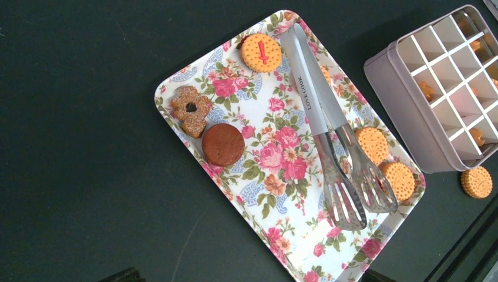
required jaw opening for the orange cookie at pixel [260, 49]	48 mm
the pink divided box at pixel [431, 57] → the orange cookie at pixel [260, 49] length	242 mm
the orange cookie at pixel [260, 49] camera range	296 mm
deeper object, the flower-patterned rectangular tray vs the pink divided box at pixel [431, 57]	the pink divided box
